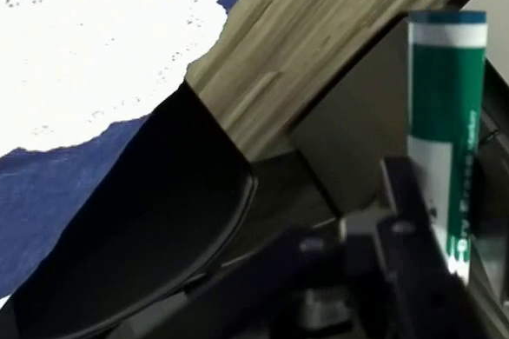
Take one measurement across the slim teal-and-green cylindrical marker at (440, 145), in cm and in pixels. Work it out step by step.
Physical size: about 1.7 cm
Endpoints: (407, 145), (476, 146)
Apparent size = sqrt((476 - 407)^2 + (146 - 145)^2) = 69 px
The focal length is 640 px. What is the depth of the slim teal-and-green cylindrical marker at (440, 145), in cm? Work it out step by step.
Distance from the camera = focal length * physical size / apparent size = 640 * 1.7 / 69 = 15.8 cm
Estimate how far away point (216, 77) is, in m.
2.78
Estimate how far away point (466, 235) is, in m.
0.16
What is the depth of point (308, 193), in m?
4.38
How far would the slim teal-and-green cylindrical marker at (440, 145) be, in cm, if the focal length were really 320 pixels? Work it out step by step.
Distance from the camera = focal length * physical size / apparent size = 320 * 1.7 / 69 = 7.9 cm
